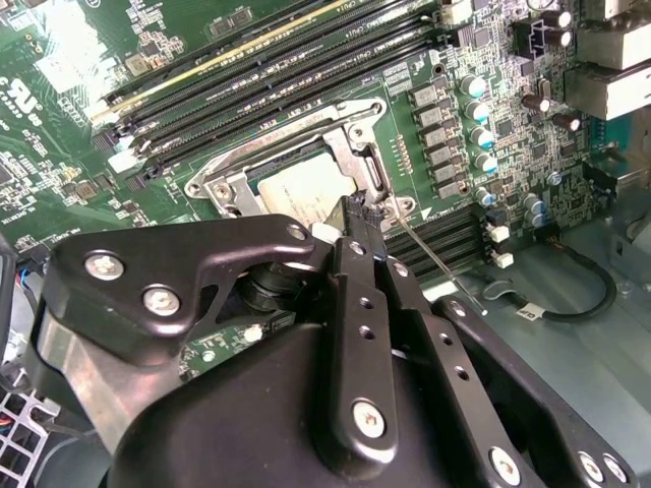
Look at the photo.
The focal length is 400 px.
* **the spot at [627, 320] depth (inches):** 7.5
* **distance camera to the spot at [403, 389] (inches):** 3.3
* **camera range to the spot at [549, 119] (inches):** 8.0
